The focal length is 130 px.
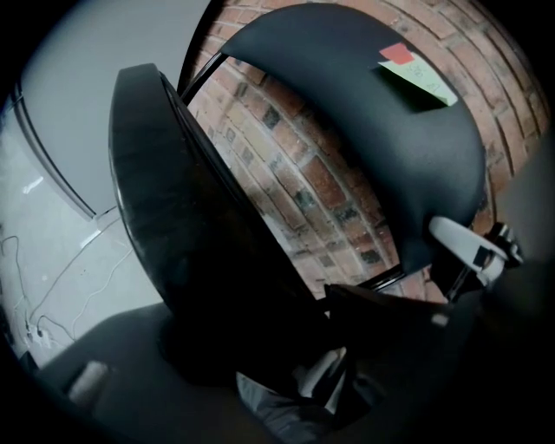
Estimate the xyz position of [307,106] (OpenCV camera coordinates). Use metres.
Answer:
(0.047, -0.202, 0.183)

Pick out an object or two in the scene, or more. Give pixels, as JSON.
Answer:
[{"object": "seat", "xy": [182, 226]}]

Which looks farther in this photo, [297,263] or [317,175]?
[297,263]

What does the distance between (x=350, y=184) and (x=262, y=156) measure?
8.12 inches

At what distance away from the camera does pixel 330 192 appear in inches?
9.48

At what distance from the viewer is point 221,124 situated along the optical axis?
0.313 meters

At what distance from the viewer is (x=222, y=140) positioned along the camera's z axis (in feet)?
1.129

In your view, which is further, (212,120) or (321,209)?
(212,120)

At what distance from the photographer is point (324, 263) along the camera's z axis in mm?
337

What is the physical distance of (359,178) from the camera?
0.197 meters

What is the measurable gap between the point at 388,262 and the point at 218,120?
1.872ft

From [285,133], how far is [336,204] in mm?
174

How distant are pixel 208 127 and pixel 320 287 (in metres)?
0.651

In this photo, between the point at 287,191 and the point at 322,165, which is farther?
the point at 287,191

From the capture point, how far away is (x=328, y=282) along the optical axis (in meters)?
0.364

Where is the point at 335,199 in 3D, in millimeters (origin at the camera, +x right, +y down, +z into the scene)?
(106, -42, 242)

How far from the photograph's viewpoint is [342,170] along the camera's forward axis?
0.208 meters

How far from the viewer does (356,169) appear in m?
0.193
